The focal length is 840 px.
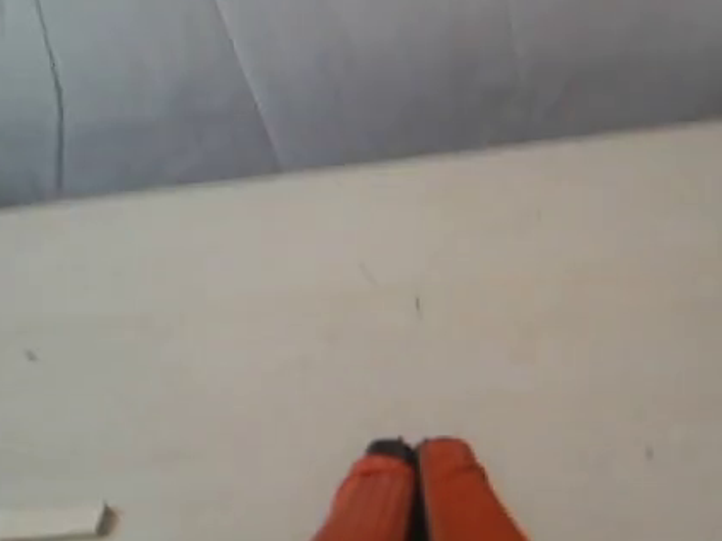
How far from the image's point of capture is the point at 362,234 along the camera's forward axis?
0.61 m

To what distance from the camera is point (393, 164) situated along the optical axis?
68.0cm

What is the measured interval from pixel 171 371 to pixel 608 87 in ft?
1.44

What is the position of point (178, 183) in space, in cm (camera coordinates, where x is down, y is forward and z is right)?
(-8.9, 87.6, -18.5)

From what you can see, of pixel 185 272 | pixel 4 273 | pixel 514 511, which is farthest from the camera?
pixel 4 273

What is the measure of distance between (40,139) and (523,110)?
473 millimetres

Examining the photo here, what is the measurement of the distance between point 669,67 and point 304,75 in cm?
31.7

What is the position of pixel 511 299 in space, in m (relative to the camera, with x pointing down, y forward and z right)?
(0.018, 0.525, 0.095)

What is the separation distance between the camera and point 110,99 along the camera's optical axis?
814mm

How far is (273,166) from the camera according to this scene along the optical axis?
0.84m

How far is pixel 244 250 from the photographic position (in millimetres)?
633

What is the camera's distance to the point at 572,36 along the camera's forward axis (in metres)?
0.69

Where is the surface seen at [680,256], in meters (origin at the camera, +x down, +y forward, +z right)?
(-0.009, 0.519, 0.201)

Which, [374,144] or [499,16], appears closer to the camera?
[499,16]

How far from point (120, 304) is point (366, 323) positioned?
0.19 meters

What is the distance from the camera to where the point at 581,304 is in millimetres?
506

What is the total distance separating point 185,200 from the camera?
2.328ft

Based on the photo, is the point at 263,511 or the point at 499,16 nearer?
the point at 263,511

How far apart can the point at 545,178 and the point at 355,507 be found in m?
0.55

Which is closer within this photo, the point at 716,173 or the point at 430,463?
the point at 430,463

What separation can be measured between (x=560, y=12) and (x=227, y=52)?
11.44 inches

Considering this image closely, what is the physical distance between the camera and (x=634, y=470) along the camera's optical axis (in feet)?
1.34

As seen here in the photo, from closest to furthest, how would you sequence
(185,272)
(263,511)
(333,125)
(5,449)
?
(263,511) → (5,449) → (185,272) → (333,125)
